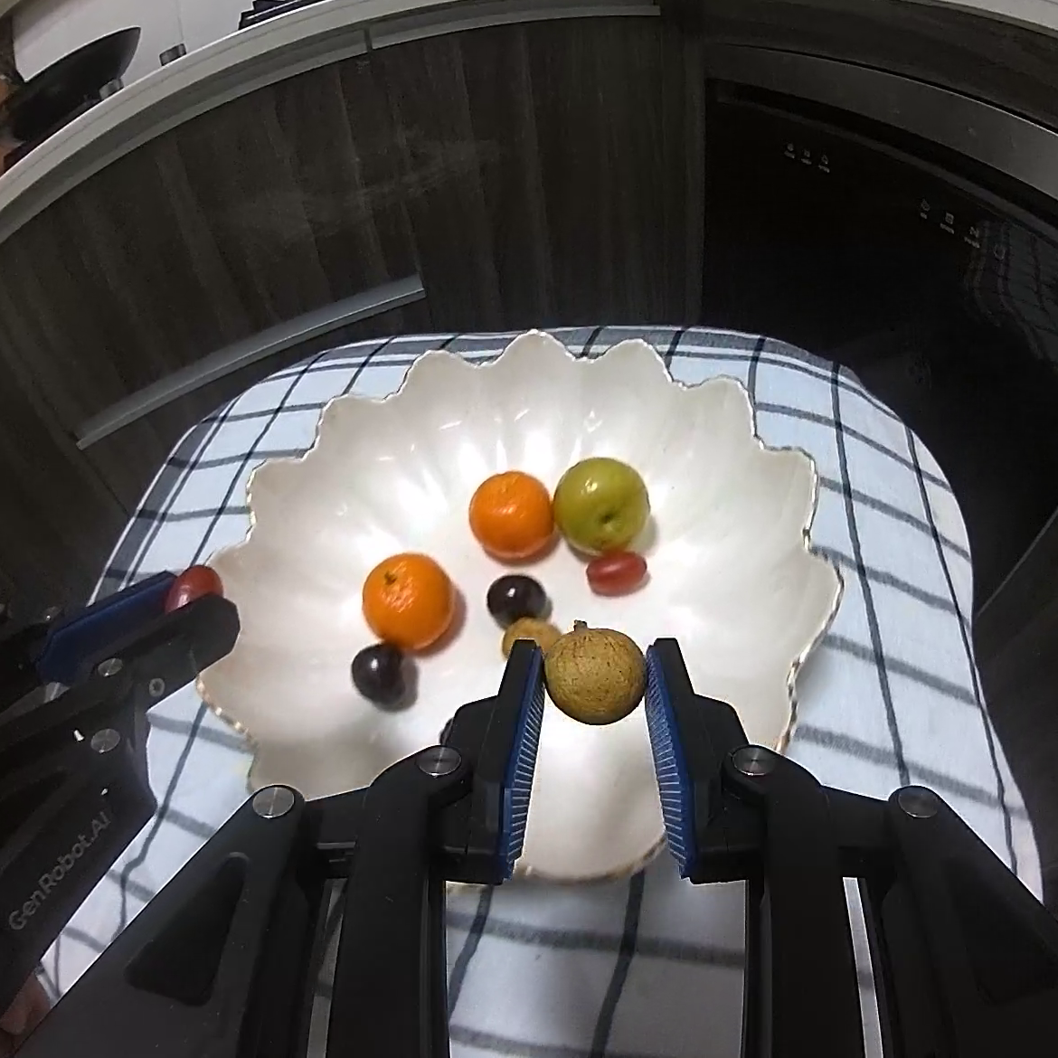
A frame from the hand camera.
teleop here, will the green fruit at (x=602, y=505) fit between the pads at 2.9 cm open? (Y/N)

N

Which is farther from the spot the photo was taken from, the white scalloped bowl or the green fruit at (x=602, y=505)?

white scalloped bowl

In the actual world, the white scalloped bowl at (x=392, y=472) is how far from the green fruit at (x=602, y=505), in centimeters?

13.3

